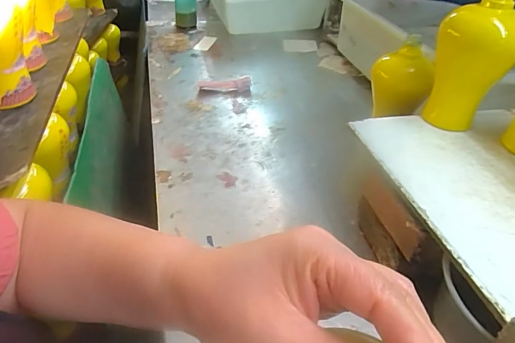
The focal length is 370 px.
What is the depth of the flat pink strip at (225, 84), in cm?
90.2
